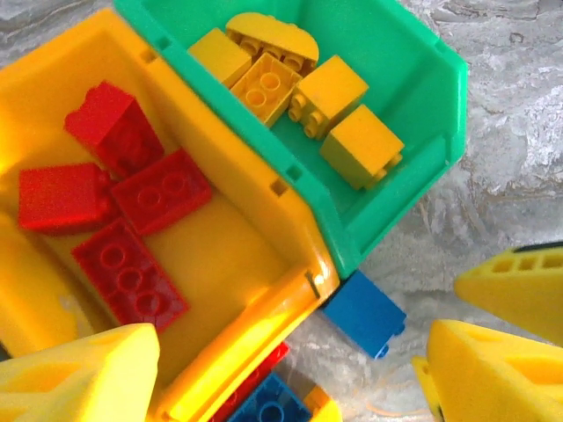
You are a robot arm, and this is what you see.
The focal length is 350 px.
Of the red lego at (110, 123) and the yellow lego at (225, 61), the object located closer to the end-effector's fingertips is the red lego.
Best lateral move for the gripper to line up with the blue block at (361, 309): right.
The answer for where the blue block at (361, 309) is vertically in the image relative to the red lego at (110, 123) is down.
